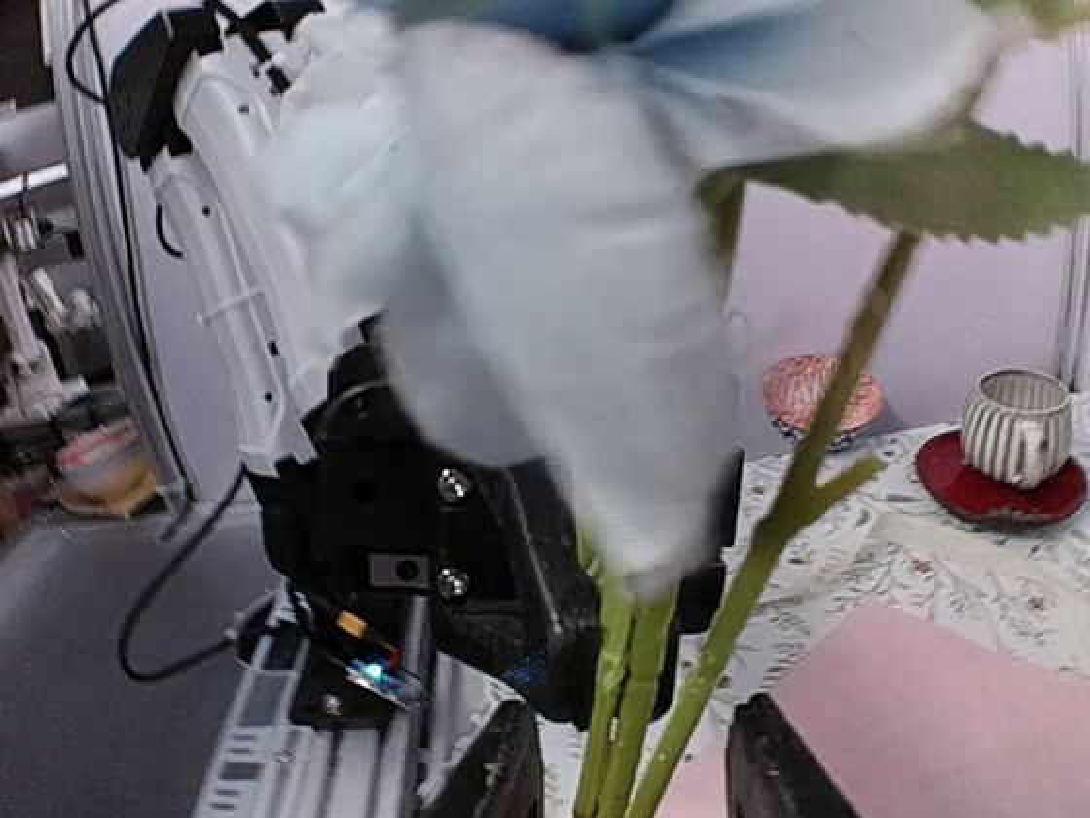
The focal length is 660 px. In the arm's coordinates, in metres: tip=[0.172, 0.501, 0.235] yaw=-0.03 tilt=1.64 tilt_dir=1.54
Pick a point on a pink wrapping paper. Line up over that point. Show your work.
Pink wrapping paper: pixel (966, 750)
Where the gripper would land: (634, 725)
Gap right in the image ≈ 0.160 m
Gap up in the image ≈ 0.127 m (as if seen from straight overhead; perspective puts the point's pixel below the landing spot)
Image right, in the arm's axes = (cos(yaw), sin(yaw)) = (cos(-0.03), sin(-0.03)) = (1.000, -0.030)
Image up, in the arm's axes = (-sin(yaw), cos(yaw)) = (0.030, 1.000)
Move = gap right · image right + gap up · image up = 0.160 · (1.000, -0.030) + 0.127 · (0.030, 1.000) = (0.164, 0.122) m
New position = tip + move = (0.172, 0.501) + (0.164, 0.122) = (0.336, 0.623) m
Length of the move = √(0.164² + 0.122²) = 0.204 m
Lined up already (within 0.02 m)? 0.204 ≥ 0.02, so no
